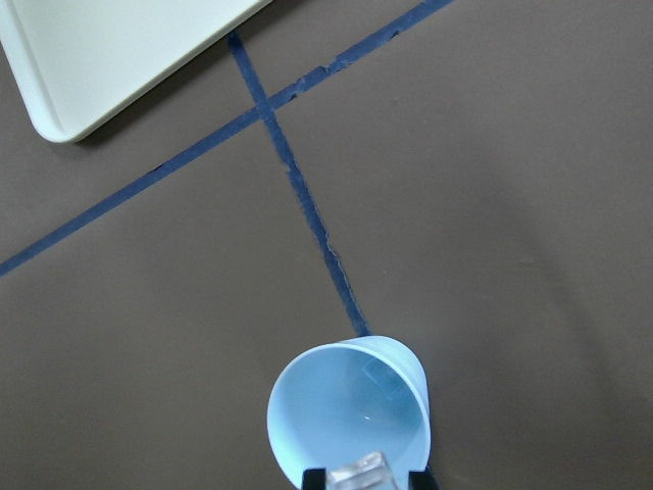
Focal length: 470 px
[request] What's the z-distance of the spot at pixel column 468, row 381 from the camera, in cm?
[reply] approximately 27.8 centimetres
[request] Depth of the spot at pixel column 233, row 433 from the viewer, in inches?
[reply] approximately 12.9 inches
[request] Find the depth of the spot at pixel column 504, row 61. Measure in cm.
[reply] approximately 27.4 centimetres
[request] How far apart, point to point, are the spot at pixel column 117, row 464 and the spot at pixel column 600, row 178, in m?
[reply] approximately 0.382 metres
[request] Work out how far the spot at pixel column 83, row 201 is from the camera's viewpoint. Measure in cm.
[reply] approximately 37.0 centimetres
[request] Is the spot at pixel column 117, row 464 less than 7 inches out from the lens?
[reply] no
